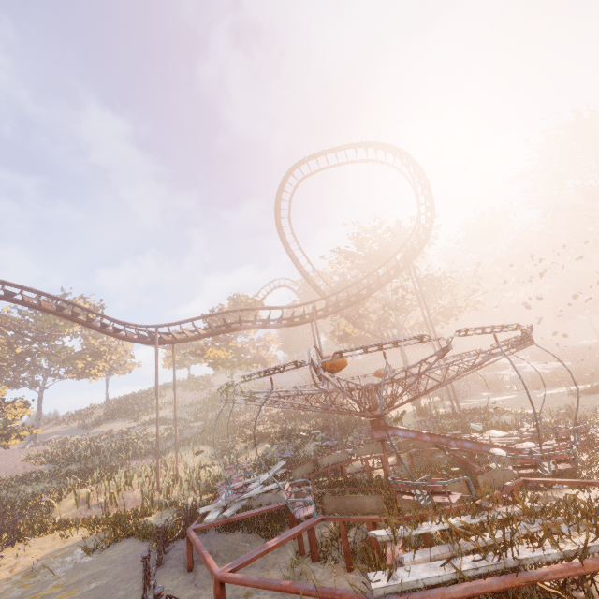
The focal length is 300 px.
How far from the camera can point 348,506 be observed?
671 centimetres

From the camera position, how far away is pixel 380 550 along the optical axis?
6160 mm

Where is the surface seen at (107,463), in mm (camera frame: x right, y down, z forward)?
(-15372, 13128, 23938)

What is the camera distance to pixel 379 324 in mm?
30516

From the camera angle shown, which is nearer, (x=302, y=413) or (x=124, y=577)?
(x=124, y=577)

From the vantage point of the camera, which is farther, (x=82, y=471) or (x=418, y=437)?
(x=82, y=471)

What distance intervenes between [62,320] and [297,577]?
46.2 metres

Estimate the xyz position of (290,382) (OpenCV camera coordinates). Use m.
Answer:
(-1.65, 15.37, 55.56)

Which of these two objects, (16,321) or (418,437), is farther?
(16,321)

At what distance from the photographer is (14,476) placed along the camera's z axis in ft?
82.3

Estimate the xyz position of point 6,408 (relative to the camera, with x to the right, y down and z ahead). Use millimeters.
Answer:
(-23773, 8834, 24266)

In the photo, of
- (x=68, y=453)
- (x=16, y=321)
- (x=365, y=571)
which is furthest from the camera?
(x=16, y=321)

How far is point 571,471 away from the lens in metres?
8.53

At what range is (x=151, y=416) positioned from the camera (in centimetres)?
4512

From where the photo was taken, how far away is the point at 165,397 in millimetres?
56312

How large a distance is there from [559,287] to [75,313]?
70.8 m

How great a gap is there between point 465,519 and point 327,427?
61.9ft

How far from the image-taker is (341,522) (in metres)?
6.67

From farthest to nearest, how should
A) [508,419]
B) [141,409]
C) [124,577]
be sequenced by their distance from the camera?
[141,409] → [508,419] → [124,577]

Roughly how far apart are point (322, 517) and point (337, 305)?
15.4 metres

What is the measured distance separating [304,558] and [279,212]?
24.2 m

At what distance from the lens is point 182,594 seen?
6527mm

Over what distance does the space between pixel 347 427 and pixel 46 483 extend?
2212 centimetres
